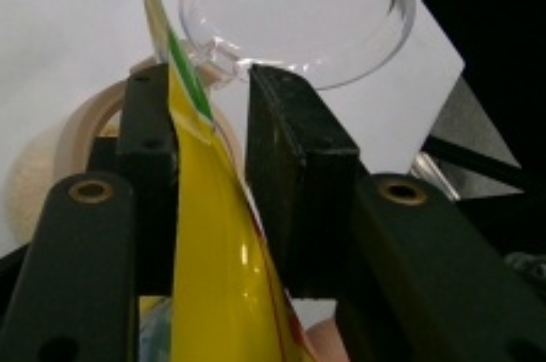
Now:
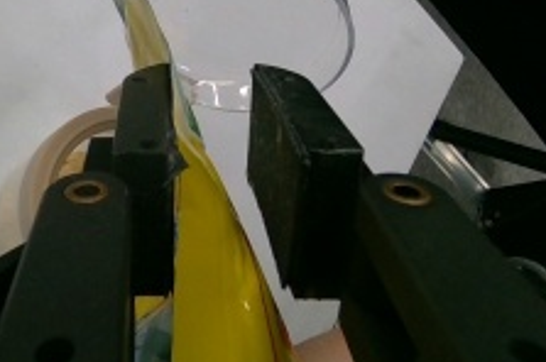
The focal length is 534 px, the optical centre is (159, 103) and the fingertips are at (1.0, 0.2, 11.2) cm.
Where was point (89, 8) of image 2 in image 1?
out of view
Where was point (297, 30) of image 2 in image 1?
[351, 10]
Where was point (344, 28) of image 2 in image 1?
[397, 12]
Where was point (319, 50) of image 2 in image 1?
[370, 31]
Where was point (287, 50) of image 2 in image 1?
[336, 30]
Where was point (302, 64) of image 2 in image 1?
[349, 46]
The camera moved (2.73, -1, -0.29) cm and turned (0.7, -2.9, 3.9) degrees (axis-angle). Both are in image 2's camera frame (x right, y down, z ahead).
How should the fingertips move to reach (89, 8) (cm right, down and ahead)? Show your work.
Same point in image 1: out of view, so can't triangulate
Depth by eye: about 33.3 cm
Right of the camera = (x - centre x) * depth / focal length = (89 - 159) * 33.3 / 534 = -4.4 cm
Down from the camera = (y - centre y) * depth / focal length = (8 - 103) * 33.3 / 534 = -5.9 cm
From the fingertips = (right, down, depth) - fingertips = (-4.4, -5.9, 33.3) - (1.0, 0.2, 11.2) = (-5.4, -6.1, 22.1) cm
Would closing now pinch that exact spot? no
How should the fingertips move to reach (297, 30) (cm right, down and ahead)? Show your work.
Same point in image 1: (351, 10)
Lens distortion: small
Corrected for the turn = (351, 10) rotated by (-0.7, 2.9, -3.9) degrees = (375, 1)
Disparity in x = 375 - 297 = 78 px
Pixels from centre = 375 - 159 = 216 px
Depth = (focal length * move right - pixels from centre * move ahead) / disparity = (534 * 2.73 - 216 * (-0.29)) / 78 = (1457.82 - (-62.64)) / 78 = 1520.46 / 78 = 19.5 cm
Right of the camera = (x - centre x) * depth / focal length = (297 - 159) * 19.5 / 534 = 5.0 cm
Down from the camera = (y - centre y) * depth / focal length = (30 - 103) * 19.5 / 534 = -2.7 cm
From the fingertips = (right, down, depth) - fingertips = (5.0, -2.7, 19.5) - (1.0, 0.2, 11.2) = (4.0, -2.9, 8.3) cm
Would closing now pinch that exact spot? no
